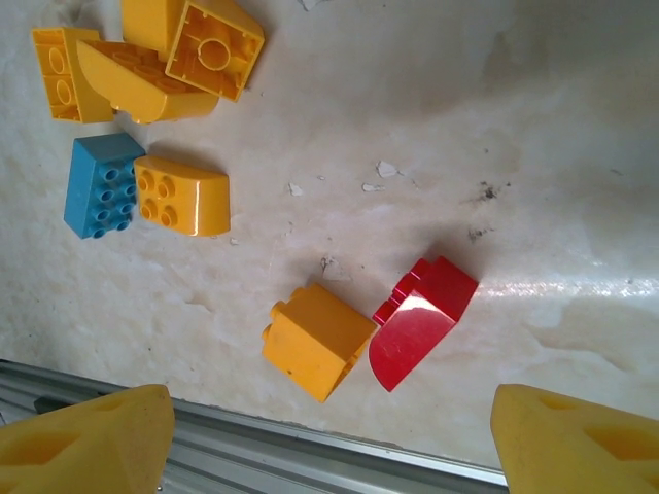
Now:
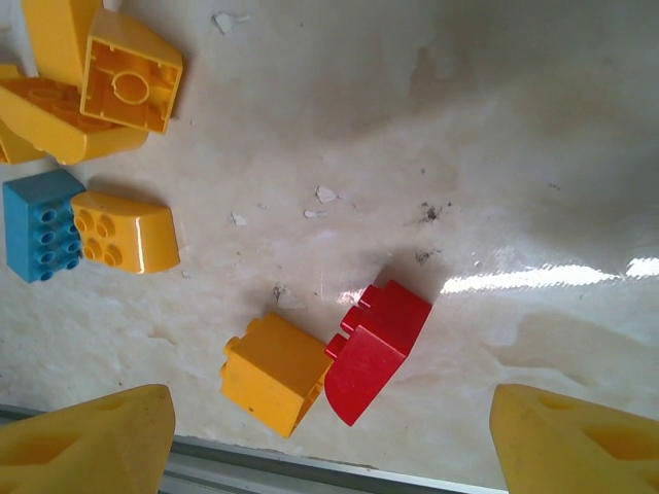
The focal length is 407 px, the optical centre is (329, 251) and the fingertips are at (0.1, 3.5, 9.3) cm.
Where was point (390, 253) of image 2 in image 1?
[443, 230]
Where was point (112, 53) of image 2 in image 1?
[203, 19]
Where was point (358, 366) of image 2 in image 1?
[406, 332]
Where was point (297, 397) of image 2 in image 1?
[339, 360]
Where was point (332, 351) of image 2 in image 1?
[380, 317]
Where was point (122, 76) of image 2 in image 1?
[207, 42]
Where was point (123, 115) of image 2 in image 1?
[202, 80]
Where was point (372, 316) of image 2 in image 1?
[423, 286]
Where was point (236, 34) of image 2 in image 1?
[319, 11]
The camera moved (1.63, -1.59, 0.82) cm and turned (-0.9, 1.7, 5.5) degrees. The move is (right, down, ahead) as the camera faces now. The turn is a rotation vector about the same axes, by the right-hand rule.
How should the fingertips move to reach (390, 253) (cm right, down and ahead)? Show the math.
Same point in image 1: (443, 230)
Lens distortion: small
Corrected for the turn = (443, 230) rotated by (0.9, -1.7, -5.5) degrees = (427, 214)
Shift in y = 214 - 253 = -39 px
Pixels from centre = 214 - 251 = -37 px
Depth = (focal length × move down - pixels from centre × move ahead) / shift = (407 × (-1.59) - (-37) × 0.82) / (-39) = (-647.13 - (-30.34)) / (-39) = -616.79 / (-39) = 15.8 cm
Right of the camera = (x - centre x) × depth / focal length = (390 - 329) × 15.8 / 407 = 2.4 cm
Down from the camera = (y - centre y) × depth / focal length = (253 - 251) × 15.8 / 407 = 0.1 cm
From the fingertips = (right, down, depth) - fingertips = (2.4, 0.1, 15.8) - (0.1, 3.5, 9.3) = (2.3, -3.4, 6.5) cm
Between the fingers? no
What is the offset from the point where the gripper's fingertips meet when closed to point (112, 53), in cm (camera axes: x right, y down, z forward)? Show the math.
Same point in image 1: (203, 19)
Lens distortion: small
Corrected for the turn = (203, 19) rotated by (0.9, -1.7, -5.5) degrees = (166, 22)
Shift in x = 166 - 112 = 54 px
Pixels from centre = 166 - 329 = -163 px
Depth = (focal length × move right - pixels from centre × move ahead) / shift = (407 × 1.63 - (-163) × 0.82) / 54 = (663.41 - (-133.66)) / 54 = 797.07 / 54 = 14.8 cm
Right of the camera = (x - centre x) × depth / focal length = (112 - 329) × 14.8 / 407 = -7.9 cm
Down from the camera = (y - centre y) × depth / focal length = (53 - 251) × 14.8 / 407 = -7.2 cm
From the fingertips = (right, down, depth) - fingertips = (-7.9, -7.2, 14.8) - (0.1, 3.5, 9.3) = (-8.0, -10.7, 5.5) cm
Between the fingers? no
